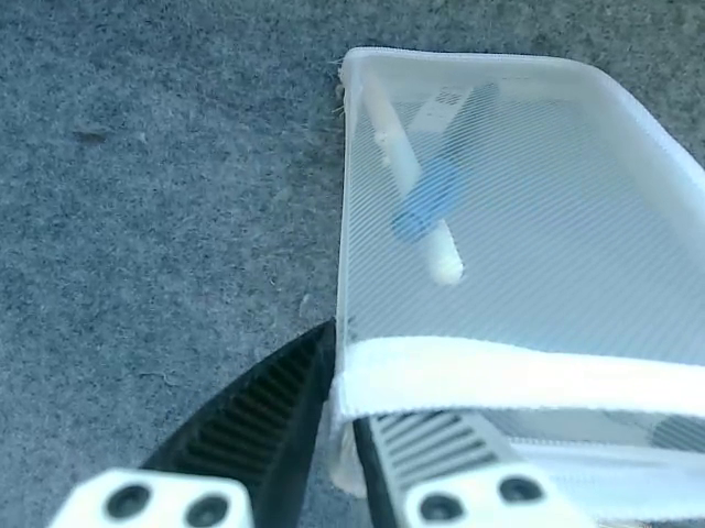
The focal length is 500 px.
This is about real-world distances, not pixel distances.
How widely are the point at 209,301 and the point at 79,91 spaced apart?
0.130 metres

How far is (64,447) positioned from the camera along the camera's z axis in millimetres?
285

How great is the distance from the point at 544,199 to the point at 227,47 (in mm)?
178

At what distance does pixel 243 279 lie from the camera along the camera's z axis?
273 mm

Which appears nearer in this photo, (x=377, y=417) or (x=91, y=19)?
(x=377, y=417)

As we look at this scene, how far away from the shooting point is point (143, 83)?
263 millimetres

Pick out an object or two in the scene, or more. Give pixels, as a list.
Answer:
- white pen (413, 188)

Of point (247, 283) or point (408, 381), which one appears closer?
point (408, 381)

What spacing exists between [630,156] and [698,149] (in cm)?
4.9

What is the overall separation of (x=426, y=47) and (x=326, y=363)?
0.197m

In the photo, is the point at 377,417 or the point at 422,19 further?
the point at 422,19

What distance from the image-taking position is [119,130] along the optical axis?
26.6 cm

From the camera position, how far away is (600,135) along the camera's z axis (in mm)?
243

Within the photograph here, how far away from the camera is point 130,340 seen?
278 millimetres

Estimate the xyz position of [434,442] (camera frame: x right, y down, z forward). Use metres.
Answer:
(0.015, 0.032, 0.089)

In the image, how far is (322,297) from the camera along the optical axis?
27.3cm

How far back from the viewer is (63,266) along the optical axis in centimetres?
27.4

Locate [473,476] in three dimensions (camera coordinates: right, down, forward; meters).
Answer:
(0.018, 0.032, 0.075)
